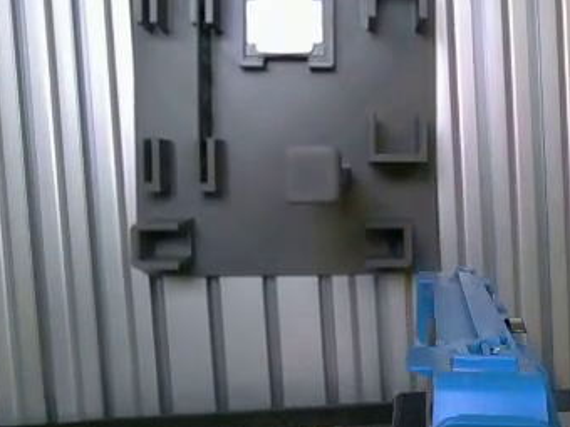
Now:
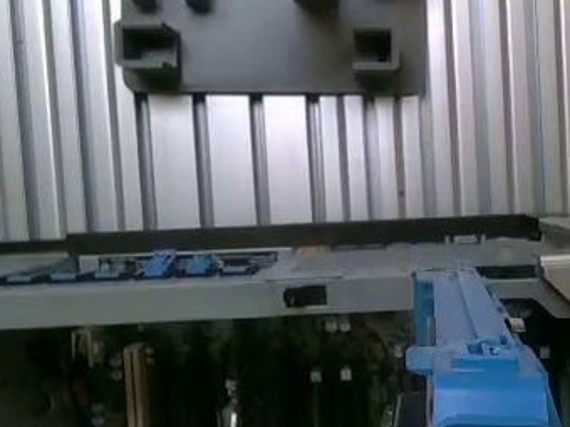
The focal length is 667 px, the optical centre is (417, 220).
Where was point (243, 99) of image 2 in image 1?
[257, 279]
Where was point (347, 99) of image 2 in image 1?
[359, 277]
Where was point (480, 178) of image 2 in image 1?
hidden
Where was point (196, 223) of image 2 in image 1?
[211, 401]
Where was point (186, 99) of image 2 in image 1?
[200, 280]
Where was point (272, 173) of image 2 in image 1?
[285, 351]
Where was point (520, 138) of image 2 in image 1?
[528, 313]
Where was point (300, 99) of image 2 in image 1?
[313, 278]
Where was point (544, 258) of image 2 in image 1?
out of view
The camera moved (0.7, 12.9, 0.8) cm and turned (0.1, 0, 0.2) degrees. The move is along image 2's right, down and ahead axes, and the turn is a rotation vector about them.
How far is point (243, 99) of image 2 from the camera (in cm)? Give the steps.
Same point in image 1: (257, 279)
Lens distortion: small
Without the rotation = (257, 279) rotated by (-0.1, 0, -0.2) degrees = (257, 281)
Shift in y = 281 - 99 = 182 px
Pixels from centre = 281 - 220 = 61 px
Depth = (focal length * move down - pixels from centre * move ahead) / shift = (667 * 12.9 - 61 * 0.8) / 182 = (8604.3 - 48.8) / 182 = 8555.5 / 182 = 47.0 cm
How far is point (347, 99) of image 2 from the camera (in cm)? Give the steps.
Same point in image 1: (359, 277)
Lens distortion: small
Without the rotation = (359, 277) rotated by (-0.1, 0, -0.2) degrees = (359, 278)
Shift in y = 278 - 99 = 179 px
Pixels from centre = 278 - 220 = 58 px
Depth = (focal length * move down - pixels from centre * move ahead) / shift = (667 * 12.9 - 58 * 0.8) / 179 = (8604.3 - 46.4) / 179 = 8557.9 / 179 = 47.8 cm
